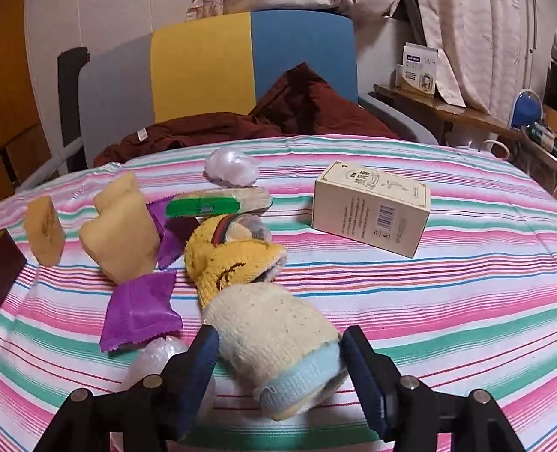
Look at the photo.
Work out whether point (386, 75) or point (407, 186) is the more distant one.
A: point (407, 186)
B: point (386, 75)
B

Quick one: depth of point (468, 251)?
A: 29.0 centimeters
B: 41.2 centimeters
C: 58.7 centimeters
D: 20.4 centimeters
D

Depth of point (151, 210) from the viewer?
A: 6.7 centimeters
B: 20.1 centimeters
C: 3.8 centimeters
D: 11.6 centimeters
B

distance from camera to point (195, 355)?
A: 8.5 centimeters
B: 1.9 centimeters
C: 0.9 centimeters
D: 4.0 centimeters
A

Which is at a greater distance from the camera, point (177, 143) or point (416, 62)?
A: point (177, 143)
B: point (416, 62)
B

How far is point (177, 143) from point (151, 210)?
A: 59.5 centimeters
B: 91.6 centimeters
A

